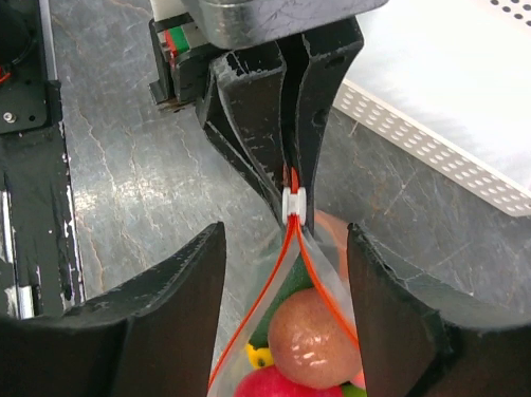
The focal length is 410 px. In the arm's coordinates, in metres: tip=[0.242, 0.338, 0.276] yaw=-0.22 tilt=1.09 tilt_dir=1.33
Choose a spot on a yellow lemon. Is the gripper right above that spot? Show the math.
Yellow lemon: at (258, 355)
Spot straight below the gripper: (282, 235)
Gap right in the image ≈ -0.013 m
Gap up in the image ≈ -0.080 m
Image right, in the arm's axes = (cos(yaw), sin(yaw)) = (cos(-0.22), sin(-0.22)) = (0.976, -0.218)
Image up, in the arm's axes = (-sin(yaw), cos(yaw)) = (0.218, 0.976)
Move = gap right * image right + gap up * image up = -0.013 * (0.976, -0.218) + (-0.080) * (0.218, 0.976) = (-0.030, -0.075) m
Goal = tip + move = (0.242, 0.338) + (-0.030, -0.075) = (0.212, 0.263) m
Length of the move = sqrt((-0.030)^2 + (-0.075)^2) = 0.081 m
Lined up (within 0.02 m)? 0.081 >= 0.02, so no
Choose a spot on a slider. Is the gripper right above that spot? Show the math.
Slider: at (293, 204)
Spot straight below the gripper: (282, 235)
Gap right in the image ≈ 0.005 m
Gap up in the image ≈ 0.013 m
Image right, in the arm's axes = (cos(yaw), sin(yaw)) = (cos(-0.22), sin(-0.22)) = (0.976, -0.218)
Image up, in the arm's axes = (-sin(yaw), cos(yaw)) = (0.218, 0.976)
Move = gap right * image right + gap up * image up = 0.005 * (0.976, -0.218) + 0.013 * (0.218, 0.976) = (0.008, 0.012) m
Goal = tip + move = (0.242, 0.338) + (0.008, 0.012) = (0.250, 0.350) m
Length of the move = sqrt(0.008^2 + 0.012^2) = 0.014 m
Lined up (within 0.02 m)? 0.014 < 0.02, so yes
